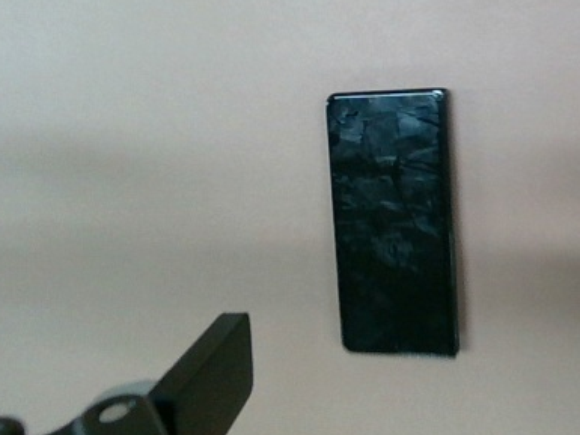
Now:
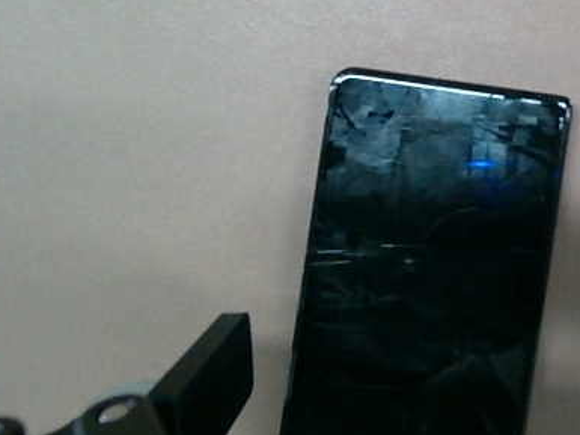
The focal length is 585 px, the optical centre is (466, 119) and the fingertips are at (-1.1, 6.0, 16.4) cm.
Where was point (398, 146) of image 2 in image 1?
[363, 129]
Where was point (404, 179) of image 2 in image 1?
[369, 144]
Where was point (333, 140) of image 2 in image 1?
[332, 131]
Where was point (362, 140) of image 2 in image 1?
[345, 129]
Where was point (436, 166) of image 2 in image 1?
[382, 135]
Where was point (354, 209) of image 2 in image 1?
[349, 164]
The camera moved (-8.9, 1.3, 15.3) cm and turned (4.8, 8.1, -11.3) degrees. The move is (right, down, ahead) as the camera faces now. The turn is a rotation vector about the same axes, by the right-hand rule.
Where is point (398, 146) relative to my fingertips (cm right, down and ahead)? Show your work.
In image 1: (363, 129)
Lens distortion: small
With the camera's turn undone = (363, 129) rotated by (-4.8, -8.1, 11.3) degrees = (270, 150)
Disparity in x = 270 - 398 = -128 px
Pixels from centre = 270 - 466 = -196 px
Depth = (focal length · move right - pixels from centre · move ahead) / disparity = (585 · (-8.9) - (-196) · 15.3) / (-128) = (-5206.5 - (-2998.8)) / (-128) = -2207.7 / (-128) = 17.2 cm
Right of the camera = (x - centre x) · depth / focal length = (398 - 466) · 17.2 / 585 = -2.0 cm
Down from the camera = (y - centre y) · depth / focal length = (146 - 119) · 17.2 / 585 = 0.8 cm
From the fingertips = (right, down, depth) - fingertips = (-2.0, 0.8, 17.2) - (-1.1, 6.0, 16.4) = (-0.9, -5.2, 0.8) cm
If I closed now, would that point be between the fingertips? no
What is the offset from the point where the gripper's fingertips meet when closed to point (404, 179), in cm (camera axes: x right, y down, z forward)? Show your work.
In image 1: (369, 144)
Lens distortion: small
With the camera's turn undone = (369, 144) rotated by (-4.8, -8.1, 11.3) degrees = (273, 166)
Disparity in x = 273 - 404 = -131 px
Pixels from centre = 273 - 466 = -193 px
Depth = (focal length · move right - pixels from centre · move ahead) / disparity = (585 · (-8.9) - (-193) · 15.3) / (-131) = (-5206.5 - (-2952.9)) / (-131) = -2253.6 / (-131) = 17.2 cm
Right of the camera = (x - centre x) · depth / focal length = (404 - 466) · 17.2 / 585 = -1.8 cm
Down from the camera = (y - centre y) · depth / focal length = (179 - 119) · 17.2 / 585 = 1.8 cm
From the fingertips = (right, down, depth) - fingertips = (-1.8, 1.8, 17.2) - (-1.1, 6.0, 16.4) = (-0.7, -4.2, 0.8) cm
If I closed now, would that point be between the fingertips? no
